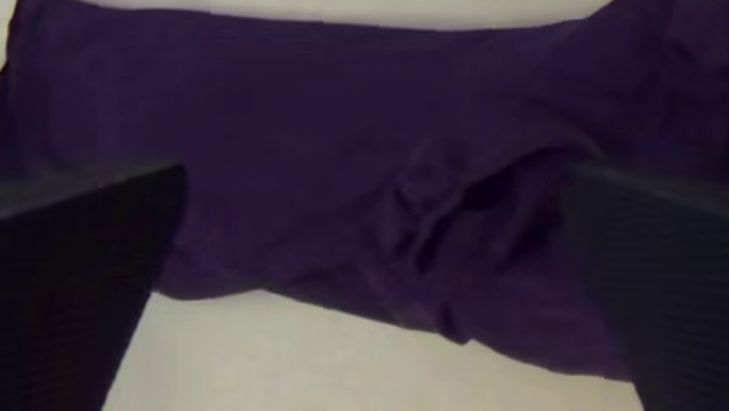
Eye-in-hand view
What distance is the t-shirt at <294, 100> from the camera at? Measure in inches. 12.5 inches.
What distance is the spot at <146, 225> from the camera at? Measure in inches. 3.6 inches.
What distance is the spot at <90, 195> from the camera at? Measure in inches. 3.0 inches.
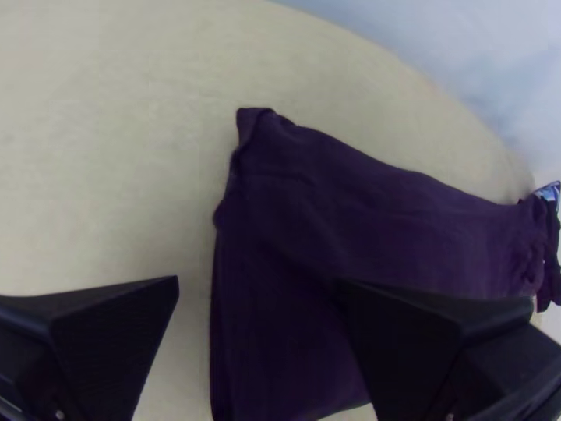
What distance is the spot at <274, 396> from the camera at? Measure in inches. 4.9 inches.
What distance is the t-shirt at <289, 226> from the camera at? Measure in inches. 5.7 inches.
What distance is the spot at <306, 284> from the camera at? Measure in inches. 5.6 inches.
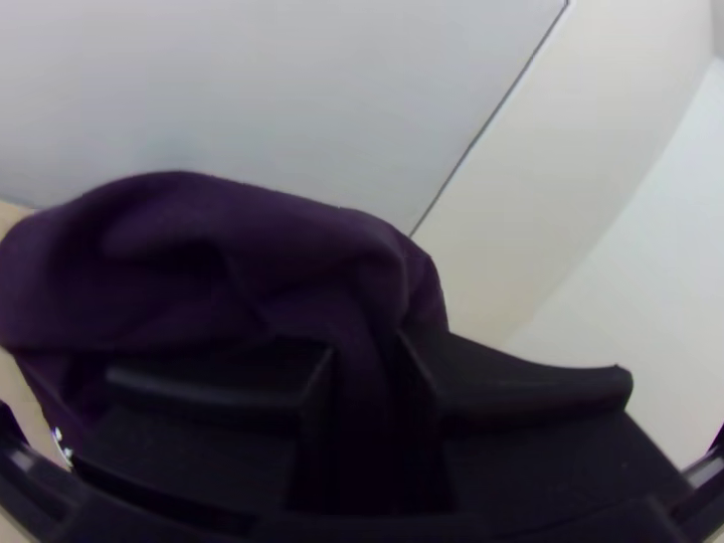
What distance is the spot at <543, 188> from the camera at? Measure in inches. 26.6 inches.
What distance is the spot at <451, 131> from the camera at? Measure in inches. 18.8 inches.
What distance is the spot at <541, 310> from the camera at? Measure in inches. 49.7 inches.
